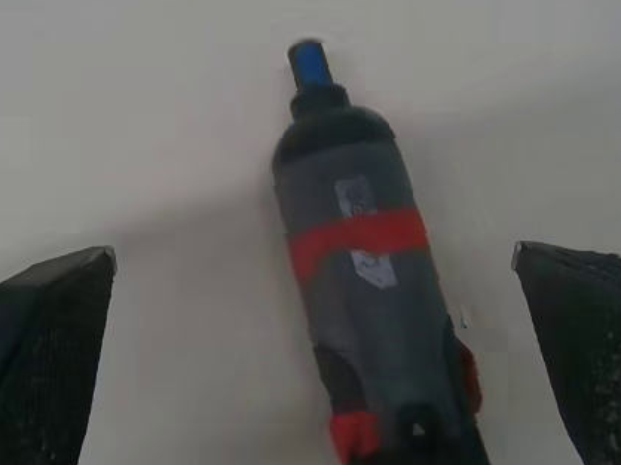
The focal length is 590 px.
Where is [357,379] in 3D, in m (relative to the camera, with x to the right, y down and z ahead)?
(0.011, 0.034, 0.136)

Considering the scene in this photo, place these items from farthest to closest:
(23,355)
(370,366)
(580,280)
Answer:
(370,366) > (580,280) > (23,355)

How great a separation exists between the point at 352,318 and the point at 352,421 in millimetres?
23

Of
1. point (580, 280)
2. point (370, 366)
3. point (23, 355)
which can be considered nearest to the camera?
point (23, 355)

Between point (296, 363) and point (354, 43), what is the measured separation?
96 mm

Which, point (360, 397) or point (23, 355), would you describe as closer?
point (23, 355)

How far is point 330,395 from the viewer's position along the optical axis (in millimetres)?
141

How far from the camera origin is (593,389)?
8.2 cm

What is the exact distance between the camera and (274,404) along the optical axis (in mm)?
149

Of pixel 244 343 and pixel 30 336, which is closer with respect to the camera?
pixel 30 336

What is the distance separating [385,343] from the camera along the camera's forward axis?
0.135 metres

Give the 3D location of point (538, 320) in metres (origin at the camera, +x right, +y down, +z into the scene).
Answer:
(0.037, 0.014, 0.099)

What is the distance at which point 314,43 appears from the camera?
0.166 meters

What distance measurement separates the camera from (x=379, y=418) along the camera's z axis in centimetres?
13.4

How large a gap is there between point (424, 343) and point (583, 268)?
0.186 ft

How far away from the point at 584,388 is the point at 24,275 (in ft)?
0.258

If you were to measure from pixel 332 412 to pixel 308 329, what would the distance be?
24 millimetres

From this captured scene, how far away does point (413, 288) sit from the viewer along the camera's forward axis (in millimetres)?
139

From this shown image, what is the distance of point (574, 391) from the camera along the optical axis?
87mm

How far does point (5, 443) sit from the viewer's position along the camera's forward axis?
0.198 feet

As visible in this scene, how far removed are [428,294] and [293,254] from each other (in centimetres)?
3.4

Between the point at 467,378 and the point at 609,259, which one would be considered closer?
the point at 609,259

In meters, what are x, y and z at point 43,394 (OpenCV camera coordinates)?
(-0.032, 0.020, 0.069)
